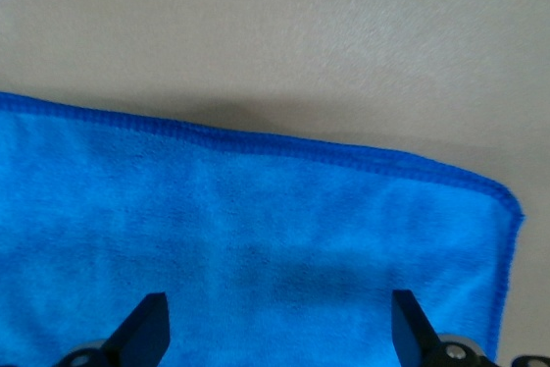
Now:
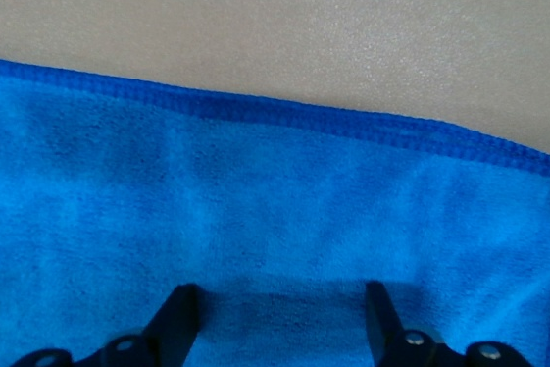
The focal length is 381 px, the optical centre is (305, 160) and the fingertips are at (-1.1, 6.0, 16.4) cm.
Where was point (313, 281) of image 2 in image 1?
[307, 274]
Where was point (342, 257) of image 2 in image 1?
[329, 256]
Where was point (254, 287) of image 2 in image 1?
[261, 278]
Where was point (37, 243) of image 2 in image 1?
[93, 245]
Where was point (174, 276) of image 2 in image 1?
[198, 270]
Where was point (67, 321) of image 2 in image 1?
[116, 304]
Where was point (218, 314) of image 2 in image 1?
[233, 299]
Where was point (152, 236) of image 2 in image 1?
[182, 240]
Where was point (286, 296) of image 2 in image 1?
[286, 286]
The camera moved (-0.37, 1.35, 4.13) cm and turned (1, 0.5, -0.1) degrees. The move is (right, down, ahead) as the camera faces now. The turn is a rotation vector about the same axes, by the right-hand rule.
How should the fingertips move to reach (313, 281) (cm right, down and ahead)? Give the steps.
In image 1: (307, 274)
Lens distortion: small, but the parallax is too slight for a reliable depth
Estimated depth ≈ 14.6 cm
Right of the camera = (x − centre x) × depth / focal length = (313 − 305) × 14.6 / 381 = 0.3 cm
Down from the camera = (y − centre y) × depth / focal length = (281 − 160) × 14.6 / 381 = 4.6 cm
From the fingertips = (right, down, depth) − fingertips = (0.3, 4.6, 14.6) − (-1.1, 6.0, 16.4) = (1.4, -1.4, -1.8) cm
Would the fingertips close on that exact spot? maybe
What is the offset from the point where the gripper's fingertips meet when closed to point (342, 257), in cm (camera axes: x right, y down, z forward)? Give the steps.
In image 1: (329, 256)
Lens distortion: small
Corrected for the turn = (329, 256) rotated by (-1, -0.5, 0.1) degrees = (326, 263)
Disparity in x = 326 − 342 = -16 px
Pixels from centre = 326 − 305 = 21 px
Depth = (focal length × move right − pixels from centre × move ahead) / disparity = (381 × (-0.37) − 21 × 4.13) / (-16) = (-140.97 − 86.73) / (-16) = -227.7 / (-16) = 14.2 cm
Right of the camera = (x − centre x) × depth / focal length = (342 − 305) × 14.2 / 381 = 1.4 cm
Down from the camera = (y − centre y) × depth / focal length = (257 − 160) × 14.2 / 381 = 3.6 cm
From the fingertips = (right, down, depth) − fingertips = (1.4, 3.6, 14.2) − (-1.1, 6.0, 16.4) = (2.5, -2.4, -2.2) cm
Would the fingertips close on that exact spot? no
